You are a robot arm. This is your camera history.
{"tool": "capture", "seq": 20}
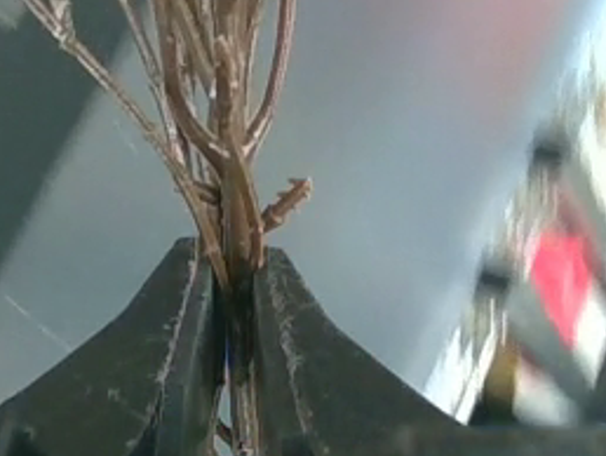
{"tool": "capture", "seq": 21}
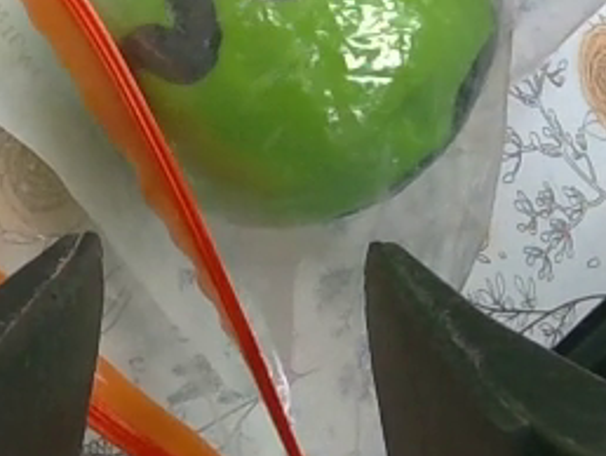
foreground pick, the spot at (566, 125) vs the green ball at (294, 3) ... green ball at (294, 3)
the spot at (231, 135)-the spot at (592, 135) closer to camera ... spot at (231, 135)
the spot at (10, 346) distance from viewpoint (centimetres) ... 10
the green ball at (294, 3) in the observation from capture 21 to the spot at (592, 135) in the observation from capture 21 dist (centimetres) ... 20
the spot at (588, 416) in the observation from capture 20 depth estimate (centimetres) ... 87
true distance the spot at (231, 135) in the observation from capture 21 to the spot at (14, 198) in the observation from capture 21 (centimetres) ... 6
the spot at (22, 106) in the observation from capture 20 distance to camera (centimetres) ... 32
